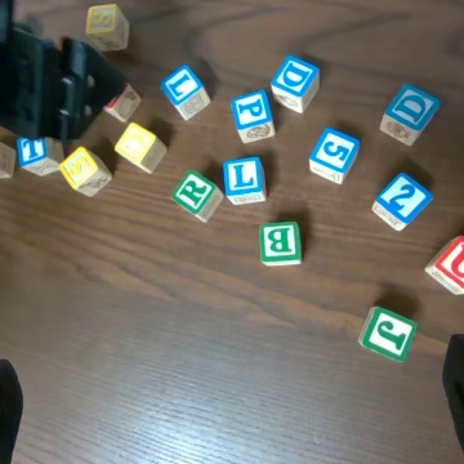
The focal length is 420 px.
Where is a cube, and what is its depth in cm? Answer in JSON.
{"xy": [415, 105], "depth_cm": 31.7}
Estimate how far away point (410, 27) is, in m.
0.36
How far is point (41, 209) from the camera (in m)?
0.41
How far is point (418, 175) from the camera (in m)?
0.34
